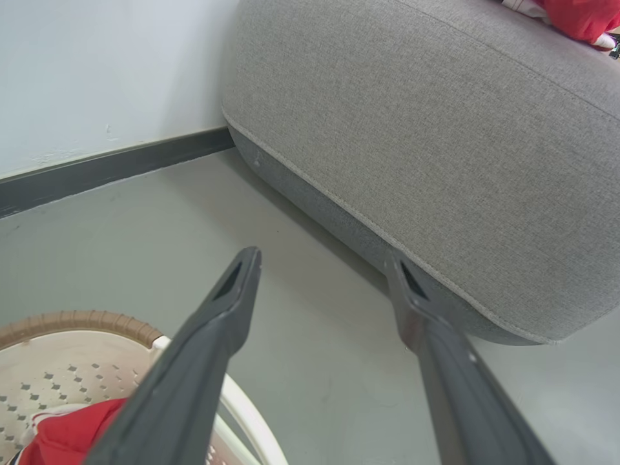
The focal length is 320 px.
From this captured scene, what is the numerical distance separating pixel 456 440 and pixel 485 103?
0.286 meters

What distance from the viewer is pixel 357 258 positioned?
50.4cm

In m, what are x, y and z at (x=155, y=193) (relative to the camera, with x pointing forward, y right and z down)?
(0.475, -0.232, -0.059)

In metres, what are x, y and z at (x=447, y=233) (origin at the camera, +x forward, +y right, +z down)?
(0.321, 0.146, 0.001)

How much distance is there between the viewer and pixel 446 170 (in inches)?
11.82

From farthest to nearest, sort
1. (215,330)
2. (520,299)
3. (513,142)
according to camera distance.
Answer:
(520,299)
(513,142)
(215,330)

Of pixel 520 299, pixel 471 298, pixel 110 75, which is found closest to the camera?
pixel 520 299

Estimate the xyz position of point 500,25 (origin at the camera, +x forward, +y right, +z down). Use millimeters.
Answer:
(281, 176, -192)

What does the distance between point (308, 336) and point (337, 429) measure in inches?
4.24

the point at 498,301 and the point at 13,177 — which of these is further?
the point at 13,177

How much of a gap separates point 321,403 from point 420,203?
0.244 m

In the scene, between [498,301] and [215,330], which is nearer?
[215,330]

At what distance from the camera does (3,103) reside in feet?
1.044

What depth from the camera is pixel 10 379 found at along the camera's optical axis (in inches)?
6.73

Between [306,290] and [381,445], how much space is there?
205 mm

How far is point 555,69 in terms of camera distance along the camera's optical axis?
25.6 centimetres

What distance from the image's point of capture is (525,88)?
0.257m

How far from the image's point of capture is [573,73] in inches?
9.99

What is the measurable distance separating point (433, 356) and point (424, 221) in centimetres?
27.0

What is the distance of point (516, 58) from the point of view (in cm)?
26.2

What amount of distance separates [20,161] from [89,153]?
0.076 meters

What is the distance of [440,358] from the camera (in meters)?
0.079

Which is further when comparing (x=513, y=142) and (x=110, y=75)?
(x=110, y=75)
